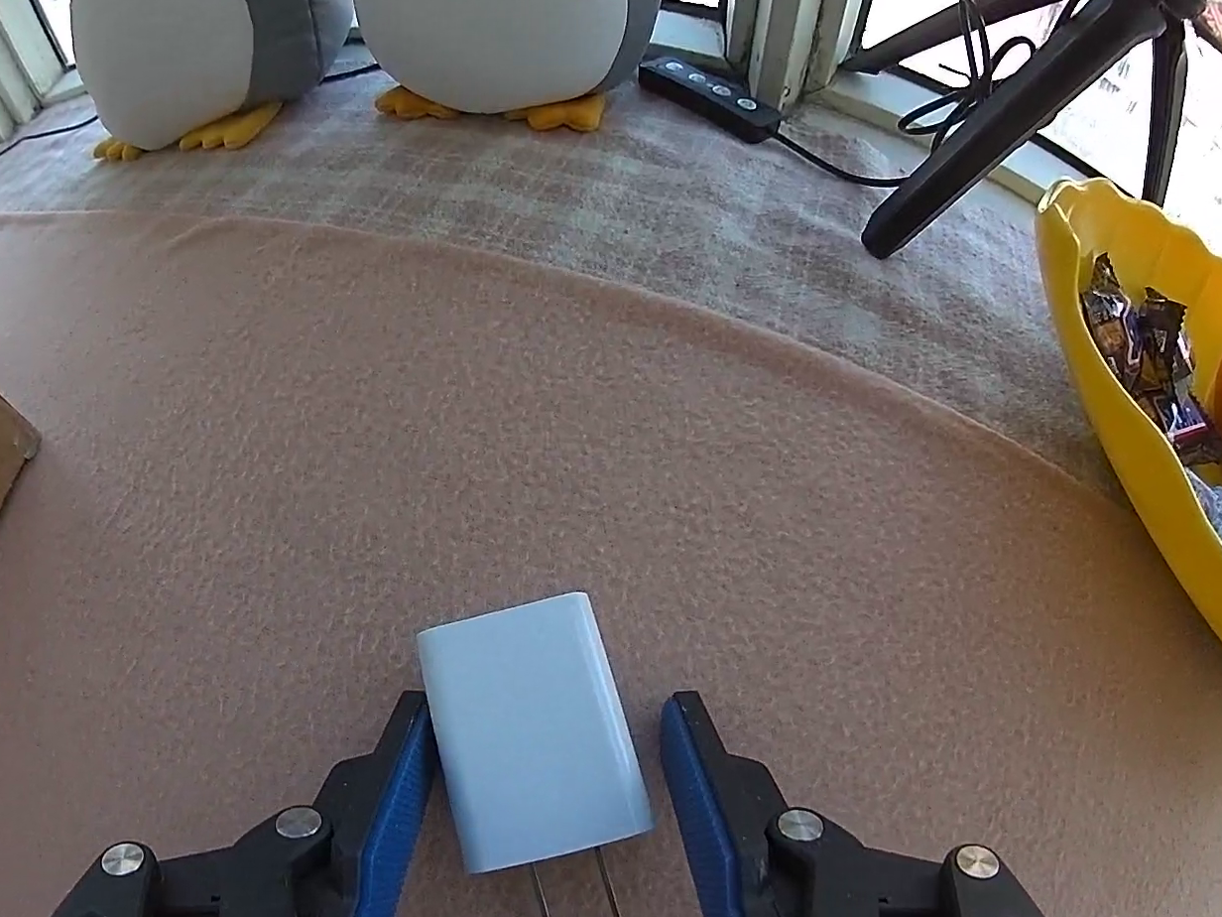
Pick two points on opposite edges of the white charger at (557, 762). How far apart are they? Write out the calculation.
Real size ≈ 3.3 cm
Edges: (447, 789), (631, 744)
Size in the image = √((631 - 447)² + (789 - 744)²) = 189 px
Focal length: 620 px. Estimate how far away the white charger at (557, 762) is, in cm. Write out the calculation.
Depth = focal length × real size / size in the image = 620 × 3.3 / 189 = 10.8 cm
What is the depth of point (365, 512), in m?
0.15
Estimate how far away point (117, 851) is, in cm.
6.3
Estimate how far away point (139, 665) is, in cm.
13.4
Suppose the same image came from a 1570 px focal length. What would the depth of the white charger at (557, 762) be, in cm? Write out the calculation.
Depth = focal length × real size / size in the image = 1570 × 3.3 / 189 = 27.4 cm
